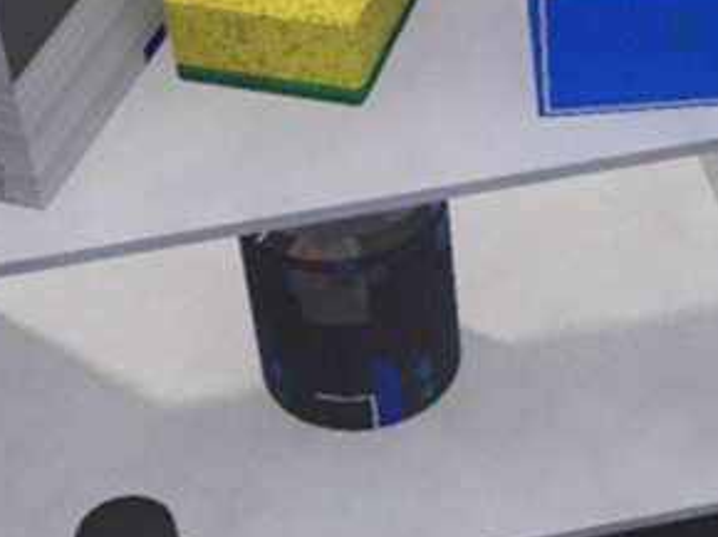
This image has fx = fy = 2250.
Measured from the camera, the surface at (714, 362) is 33.2 inches away.
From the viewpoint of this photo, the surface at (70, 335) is 34.9 inches away.
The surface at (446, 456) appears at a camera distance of 32.3 inches.
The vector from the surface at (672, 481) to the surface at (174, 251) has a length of 9.2 inches.
